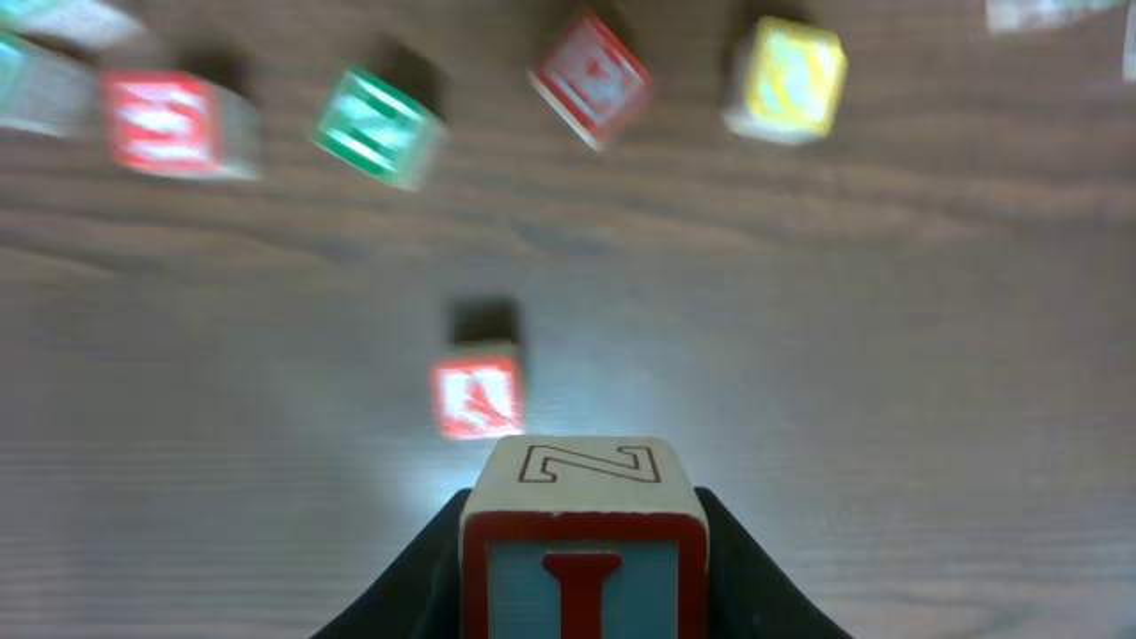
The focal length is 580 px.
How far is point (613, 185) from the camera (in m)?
0.23
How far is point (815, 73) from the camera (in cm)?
20.1
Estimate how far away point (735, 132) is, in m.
0.23
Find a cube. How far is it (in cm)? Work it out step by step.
Pixel: (590, 77)
Edge pixels: (556, 45), (629, 117)
Size in the image = sqrt((629 - 556)^2 + (117 - 45)^2) = 103 px
Real size: about 3.5 cm
Depth = focal length * real size / size in the image = 580 * 3.5 / 103 = 19.7 cm
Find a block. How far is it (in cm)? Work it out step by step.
Pixel: (586, 533)
Edge pixels: (460, 537), (707, 537)
Size in the image = 707 - 460 = 247 px
Real size: about 3.0 cm
Depth = focal length * real size / size in the image = 580 * 3.0 / 247 = 7.0 cm
